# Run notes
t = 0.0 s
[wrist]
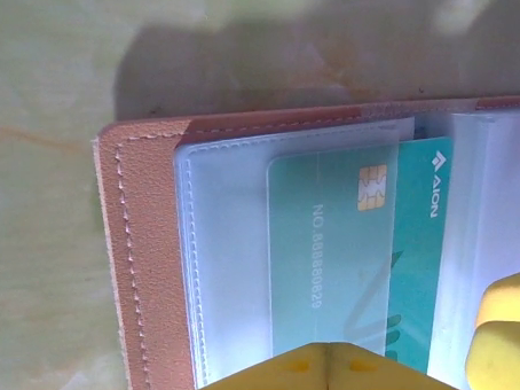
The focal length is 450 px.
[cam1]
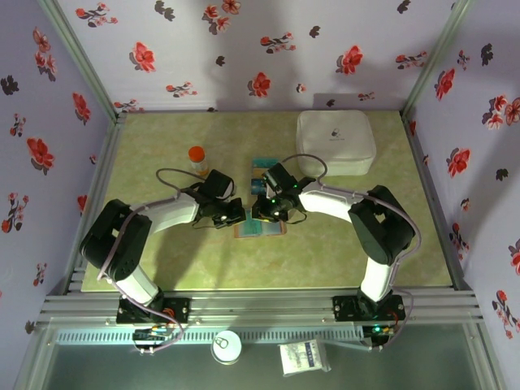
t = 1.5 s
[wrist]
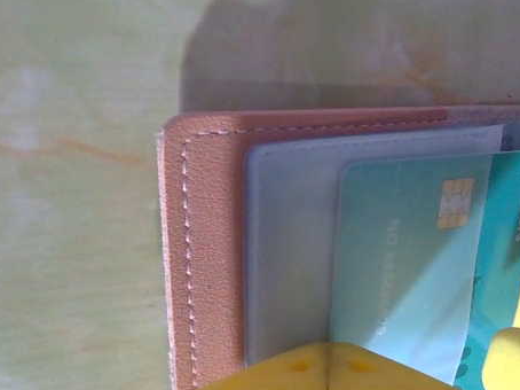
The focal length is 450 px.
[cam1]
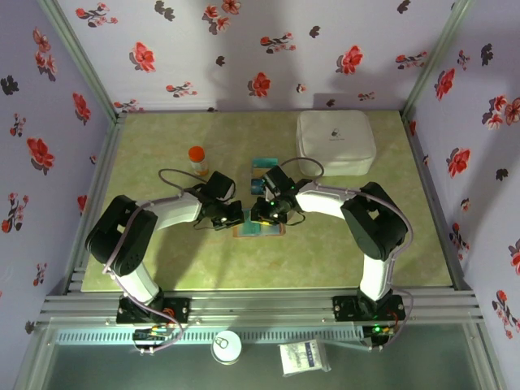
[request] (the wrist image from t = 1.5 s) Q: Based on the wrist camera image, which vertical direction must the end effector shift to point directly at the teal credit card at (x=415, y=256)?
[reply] up
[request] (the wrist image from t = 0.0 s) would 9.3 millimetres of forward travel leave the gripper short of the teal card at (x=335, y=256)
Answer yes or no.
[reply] yes
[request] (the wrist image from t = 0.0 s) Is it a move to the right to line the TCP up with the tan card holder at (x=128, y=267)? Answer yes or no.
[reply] no
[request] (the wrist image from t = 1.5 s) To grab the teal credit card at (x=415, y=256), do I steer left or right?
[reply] right
